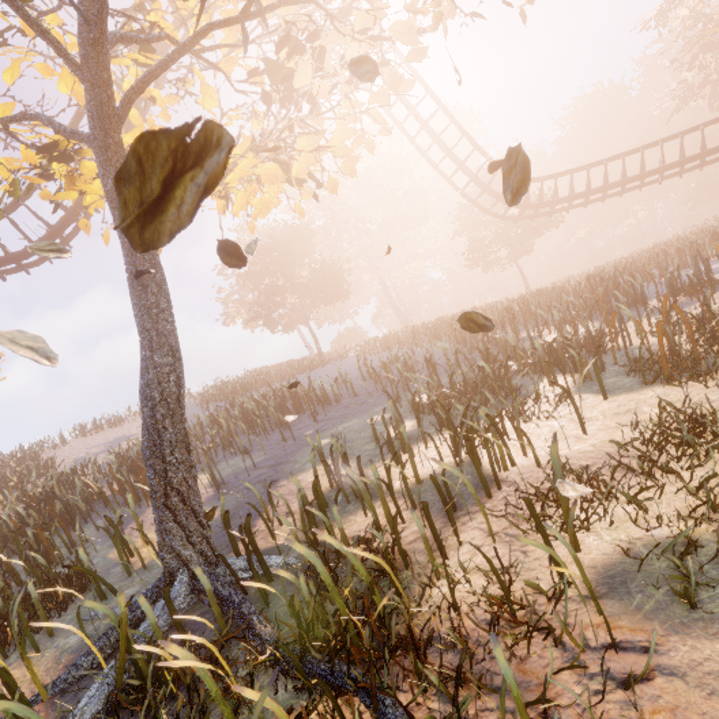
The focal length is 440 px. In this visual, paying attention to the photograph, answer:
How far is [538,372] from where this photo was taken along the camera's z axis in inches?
406

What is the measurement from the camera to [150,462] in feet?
16.3

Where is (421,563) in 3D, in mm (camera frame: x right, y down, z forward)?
(661, 2172, 4476)

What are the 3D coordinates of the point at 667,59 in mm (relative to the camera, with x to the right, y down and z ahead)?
(46868, -45232, 67983)

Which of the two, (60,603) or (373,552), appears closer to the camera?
(373,552)

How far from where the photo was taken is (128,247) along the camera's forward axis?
5.20 meters

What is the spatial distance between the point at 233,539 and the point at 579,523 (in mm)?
4134

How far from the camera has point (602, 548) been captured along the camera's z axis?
12.1ft

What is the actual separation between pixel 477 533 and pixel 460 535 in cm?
18

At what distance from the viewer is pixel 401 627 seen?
3.32m

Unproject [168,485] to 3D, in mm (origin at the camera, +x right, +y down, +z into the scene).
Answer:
(-2210, 1475, 5020)

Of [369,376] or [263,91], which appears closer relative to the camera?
[263,91]

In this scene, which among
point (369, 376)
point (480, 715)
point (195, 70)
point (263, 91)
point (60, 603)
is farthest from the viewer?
point (369, 376)

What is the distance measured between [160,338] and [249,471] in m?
6.26

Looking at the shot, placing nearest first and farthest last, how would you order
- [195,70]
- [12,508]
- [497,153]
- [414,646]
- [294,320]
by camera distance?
1. [414,646]
2. [195,70]
3. [12,508]
4. [294,320]
5. [497,153]

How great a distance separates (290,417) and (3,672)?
3526 millimetres

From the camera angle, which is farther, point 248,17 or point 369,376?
point 369,376

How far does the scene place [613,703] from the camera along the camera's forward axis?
2358mm

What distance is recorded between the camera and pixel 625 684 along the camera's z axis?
2385 mm

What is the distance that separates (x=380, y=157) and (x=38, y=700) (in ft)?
151

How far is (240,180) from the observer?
8.79 metres

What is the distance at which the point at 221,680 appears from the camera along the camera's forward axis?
11.8 feet

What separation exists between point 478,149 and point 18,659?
25.2 metres
